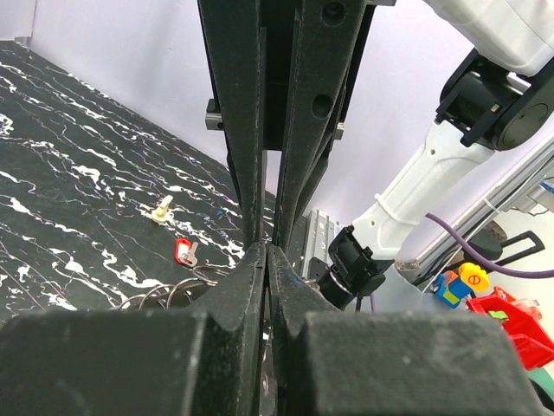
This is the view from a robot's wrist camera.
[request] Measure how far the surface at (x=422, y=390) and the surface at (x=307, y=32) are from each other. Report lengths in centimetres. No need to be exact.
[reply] 12 cm
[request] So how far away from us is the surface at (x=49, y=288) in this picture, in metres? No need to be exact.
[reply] 0.36 m
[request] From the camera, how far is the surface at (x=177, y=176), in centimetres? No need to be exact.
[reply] 64 cm
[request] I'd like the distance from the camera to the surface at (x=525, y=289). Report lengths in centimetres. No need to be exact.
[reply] 237 cm
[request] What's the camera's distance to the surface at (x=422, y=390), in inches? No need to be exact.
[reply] 1 in
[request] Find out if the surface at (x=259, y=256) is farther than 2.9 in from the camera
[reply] Yep
